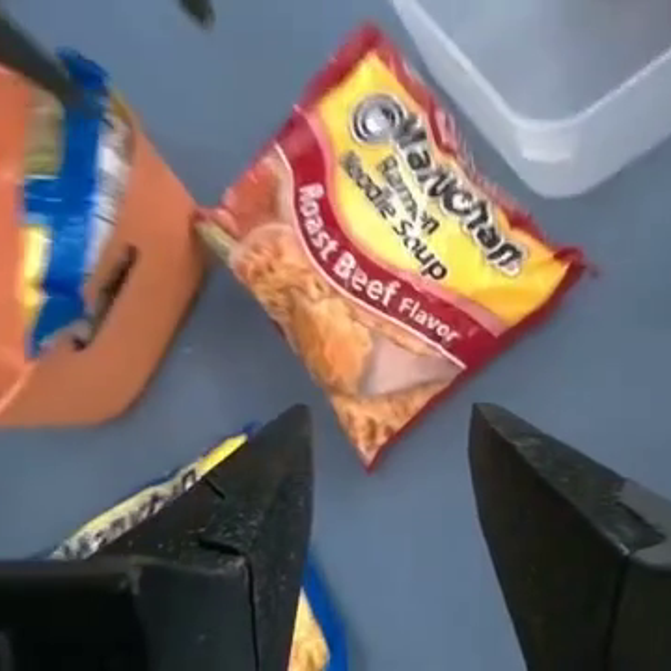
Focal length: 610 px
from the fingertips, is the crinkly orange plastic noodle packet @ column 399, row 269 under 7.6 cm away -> no
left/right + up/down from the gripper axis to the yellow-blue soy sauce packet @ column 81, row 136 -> 10.7 cm to the left / 4.4 cm up
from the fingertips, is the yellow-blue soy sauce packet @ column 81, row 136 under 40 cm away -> yes
